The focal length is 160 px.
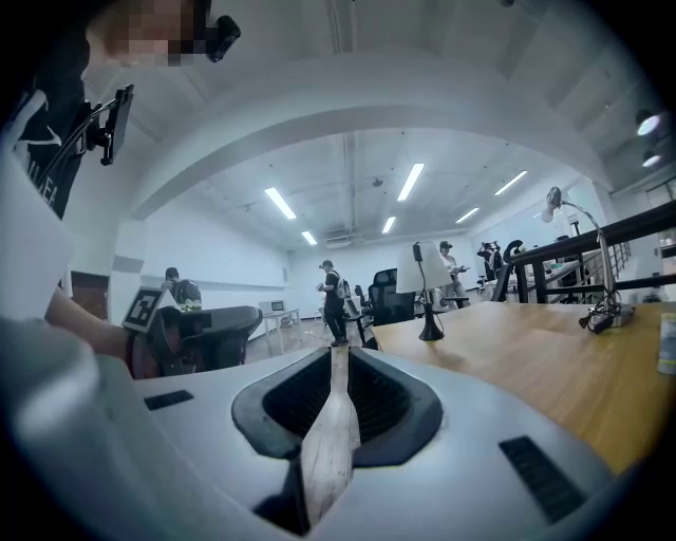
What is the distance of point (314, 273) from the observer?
606.0cm

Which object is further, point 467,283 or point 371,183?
point 467,283

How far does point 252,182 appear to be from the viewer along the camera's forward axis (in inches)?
113.44

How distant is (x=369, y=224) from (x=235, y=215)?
14.981 ft

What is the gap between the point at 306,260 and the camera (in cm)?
614.0

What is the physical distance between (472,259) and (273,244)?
8078mm

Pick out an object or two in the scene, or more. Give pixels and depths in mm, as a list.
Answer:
- lamp (427,277): 490 mm

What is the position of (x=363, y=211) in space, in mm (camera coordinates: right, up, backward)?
(866, 2017, -5275)

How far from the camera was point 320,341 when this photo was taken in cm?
327.7

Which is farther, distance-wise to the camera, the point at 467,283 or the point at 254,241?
the point at 467,283

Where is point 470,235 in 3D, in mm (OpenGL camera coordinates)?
(5719, 1533, -5696)

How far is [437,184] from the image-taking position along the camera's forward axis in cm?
391.8

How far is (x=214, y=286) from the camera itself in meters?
2.814

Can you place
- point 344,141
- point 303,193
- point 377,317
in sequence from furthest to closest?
point 303,193 → point 344,141 → point 377,317

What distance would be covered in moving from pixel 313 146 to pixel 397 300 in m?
2.852

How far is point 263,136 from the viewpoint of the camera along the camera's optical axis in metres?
0.910

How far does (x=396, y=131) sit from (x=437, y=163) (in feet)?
5.237

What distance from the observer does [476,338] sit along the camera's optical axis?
41.9cm
